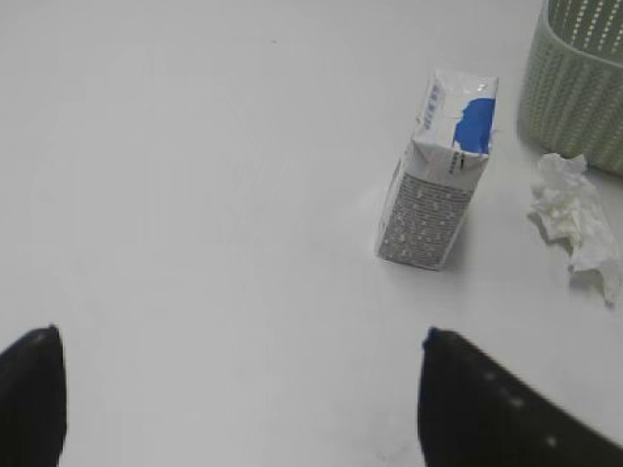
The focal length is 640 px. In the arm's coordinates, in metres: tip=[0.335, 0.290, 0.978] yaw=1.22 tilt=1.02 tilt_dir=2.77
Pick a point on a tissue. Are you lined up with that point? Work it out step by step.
Tissue: at (576, 220)
Going straight down, the gripper lands: below the image
Offset right in the image ~ 0.216 m
Offset up in the image ~ 0.192 m
Image right, in the arm's axes = (cos(yaw), sin(yaw)) = (cos(1.22), sin(1.22)) = (0.344, 0.939)
Image up, in the arm's axes = (-sin(yaw), cos(yaw)) = (-0.939, 0.344)
Move = offset right * image right + offset up * image up = 0.216 * (0.344, 0.939) + 0.192 * (-0.939, 0.344) = (-0.106, 0.269) m
Goal = tip + move = (0.335, 0.290) + (-0.106, 0.269) = (0.229, 0.559) m
Length of the move = sqrt((-0.106)**2 + 0.269**2) = 0.289 m
Lined up (within 0.02 m)? 0.289 >= 0.02, so no
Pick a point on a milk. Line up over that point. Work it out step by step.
Milk: at (436, 169)
Going straight down, the gripper lands: below the image
Offset right in the image ~ 0.108 m
Offset up in the image ~ 0.174 m
Image right, in the arm's axes = (cos(yaw), sin(yaw)) = (cos(1.22), sin(1.22)) = (0.344, 0.939)
Image up, in the arm's axes = (-sin(yaw), cos(yaw)) = (-0.939, 0.344)
Move = offset right * image right + offset up * image up = 0.108 * (0.344, 0.939) + 0.174 * (-0.939, 0.344) = (-0.126, 0.161) m
Goal = tip + move = (0.335, 0.290) + (-0.126, 0.161) = (0.209, 0.451) m
Length of the move = sqrt((-0.126)**2 + 0.161**2) = 0.204 m
Lined up before moving (within 0.02 m)? 0.204 >= 0.02, so no
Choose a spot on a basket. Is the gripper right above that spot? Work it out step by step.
Basket: at (592, 56)
Going straight down, the gripper lands: below the image
Offset right in the image ~ 0.214 m
Offset up in the image ~ 0.259 m
Image right, in the arm's axes = (cos(yaw), sin(yaw)) = (cos(1.22), sin(1.22)) = (0.344, 0.939)
Image up, in the arm's axes = (-sin(yaw), cos(yaw)) = (-0.939, 0.344)
Move = offset right * image right + offset up * image up = 0.214 * (0.344, 0.939) + 0.259 * (-0.939, 0.344) = (-0.170, 0.290) m
Goal = tip + move = (0.335, 0.290) + (-0.170, 0.290) = (0.165, 0.580) m
Length of the move = sqrt((-0.170)**2 + 0.290**2) = 0.336 m
Lined up (within 0.02 m)? 0.336 >= 0.02, so no
